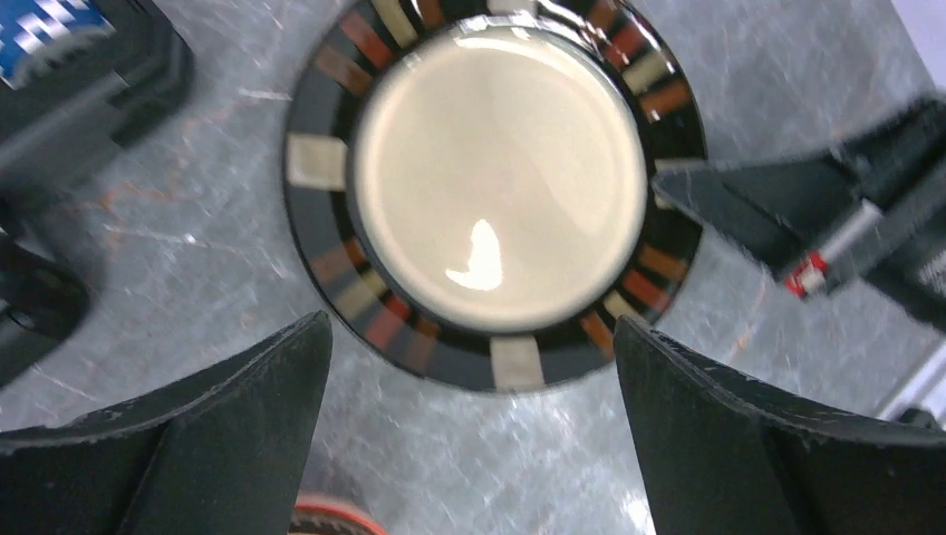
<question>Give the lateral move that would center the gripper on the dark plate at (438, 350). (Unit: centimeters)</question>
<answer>Left: 1.9 centimetres</answer>
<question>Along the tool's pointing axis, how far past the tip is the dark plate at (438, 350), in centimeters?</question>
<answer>~4.1 centimetres</answer>
